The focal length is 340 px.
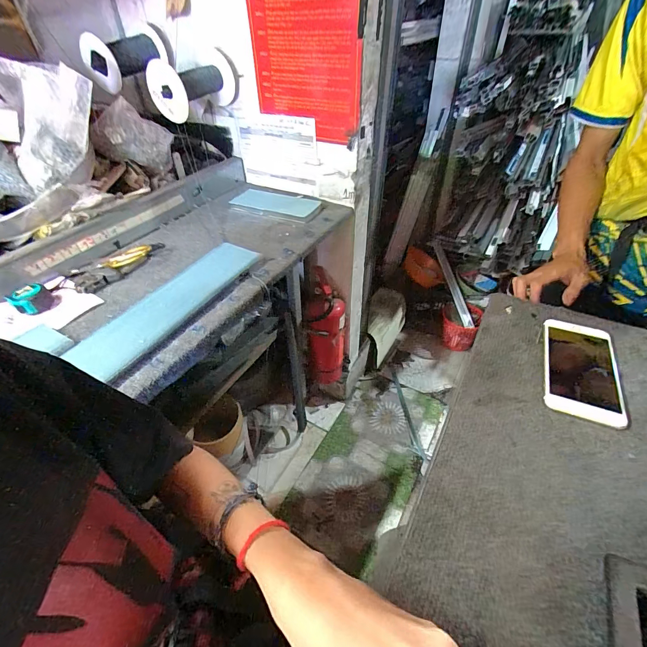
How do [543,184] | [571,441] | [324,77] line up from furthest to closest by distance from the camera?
[543,184] > [324,77] > [571,441]

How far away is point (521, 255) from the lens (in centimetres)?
159.3

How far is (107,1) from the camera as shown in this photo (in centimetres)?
103.2

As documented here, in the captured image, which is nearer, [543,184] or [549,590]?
[549,590]

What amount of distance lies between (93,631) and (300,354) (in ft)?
3.71

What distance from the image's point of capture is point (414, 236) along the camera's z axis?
1.96 metres

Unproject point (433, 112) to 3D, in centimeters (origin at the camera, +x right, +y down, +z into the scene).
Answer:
(53.1, -102.1, 165.0)

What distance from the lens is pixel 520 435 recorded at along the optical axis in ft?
1.17

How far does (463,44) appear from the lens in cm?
132.4

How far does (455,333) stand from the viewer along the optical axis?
5.541 feet

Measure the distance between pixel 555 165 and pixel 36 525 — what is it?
1.52 meters

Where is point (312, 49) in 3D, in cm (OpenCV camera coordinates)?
(-2.4, -62.2, 77.4)

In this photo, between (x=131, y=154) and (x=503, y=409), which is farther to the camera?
(x=131, y=154)

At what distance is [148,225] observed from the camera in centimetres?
89.6

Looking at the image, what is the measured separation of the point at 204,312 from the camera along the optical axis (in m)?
0.68

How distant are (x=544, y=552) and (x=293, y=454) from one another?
1.21m

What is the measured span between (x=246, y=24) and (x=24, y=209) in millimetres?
674

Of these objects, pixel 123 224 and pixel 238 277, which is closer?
pixel 238 277

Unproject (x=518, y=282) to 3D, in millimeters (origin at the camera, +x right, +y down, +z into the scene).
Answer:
(361, -75, 631)

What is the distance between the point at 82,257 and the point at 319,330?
694 mm

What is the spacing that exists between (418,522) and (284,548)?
130mm

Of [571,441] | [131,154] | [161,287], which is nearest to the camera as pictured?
[571,441]

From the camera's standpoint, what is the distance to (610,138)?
0.67 meters
